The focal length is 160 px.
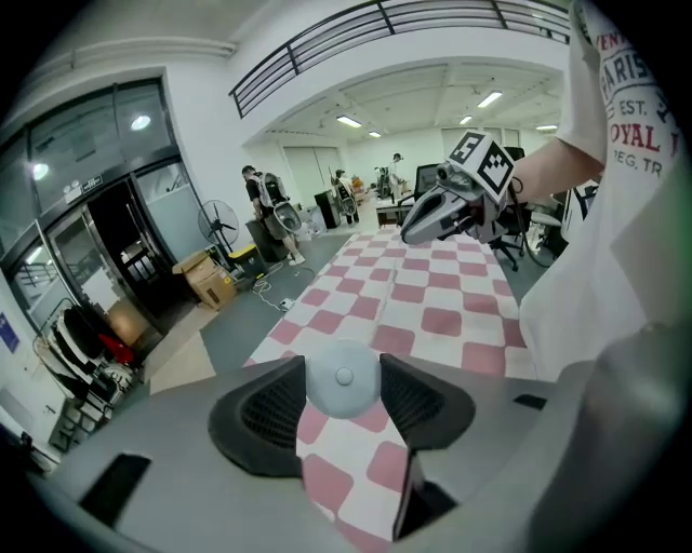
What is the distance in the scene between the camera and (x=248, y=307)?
1.93 m

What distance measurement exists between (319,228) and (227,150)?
8.785 ft

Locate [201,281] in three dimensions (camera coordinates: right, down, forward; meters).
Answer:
(-1.963, 0.057, 1.879)

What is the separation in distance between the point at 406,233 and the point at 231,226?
309.6cm

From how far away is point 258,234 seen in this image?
2.64 meters

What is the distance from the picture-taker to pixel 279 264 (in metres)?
2.78

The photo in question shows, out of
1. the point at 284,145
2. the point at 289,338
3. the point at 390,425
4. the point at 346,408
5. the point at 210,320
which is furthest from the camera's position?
the point at 284,145

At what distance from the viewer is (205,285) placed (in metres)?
1.88

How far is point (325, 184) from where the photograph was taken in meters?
5.19

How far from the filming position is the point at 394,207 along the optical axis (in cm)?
221.2

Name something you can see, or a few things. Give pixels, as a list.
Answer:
- tape measure [344, 379]

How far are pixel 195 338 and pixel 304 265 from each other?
187.6 cm

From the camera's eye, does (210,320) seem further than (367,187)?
No

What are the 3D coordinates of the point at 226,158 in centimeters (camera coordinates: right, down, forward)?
(-215.6, -224.1, 226.9)

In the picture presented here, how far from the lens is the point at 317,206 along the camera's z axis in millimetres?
3989

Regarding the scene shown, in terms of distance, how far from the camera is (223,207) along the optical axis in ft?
7.47

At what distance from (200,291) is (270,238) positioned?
1402 millimetres

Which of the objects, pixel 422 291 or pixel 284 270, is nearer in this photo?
pixel 422 291
